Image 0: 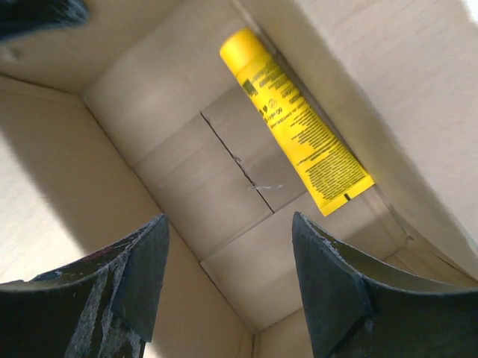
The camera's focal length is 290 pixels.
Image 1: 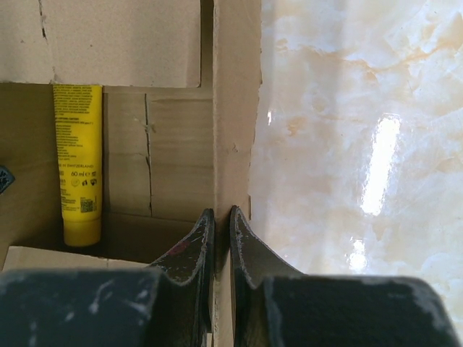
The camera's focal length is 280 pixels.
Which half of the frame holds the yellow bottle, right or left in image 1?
left
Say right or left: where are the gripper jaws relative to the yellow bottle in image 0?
left
